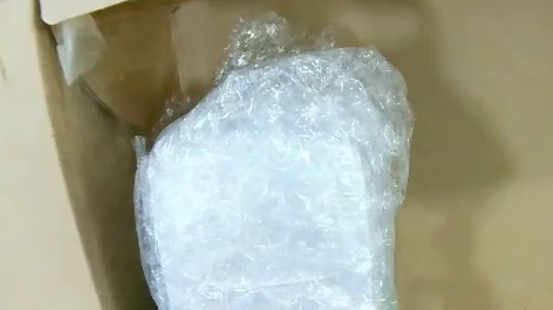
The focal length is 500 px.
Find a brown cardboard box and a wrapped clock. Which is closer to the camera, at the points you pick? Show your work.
Brown cardboard box: pixel (524, 107), depth ~ 17.5 cm
Wrapped clock: pixel (280, 275), depth ~ 10.3 cm
Compare the depths: 10.3 < 17.5
Closer: wrapped clock
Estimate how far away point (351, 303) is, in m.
0.104
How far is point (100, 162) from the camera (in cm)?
12.8
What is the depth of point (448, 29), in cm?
17.3
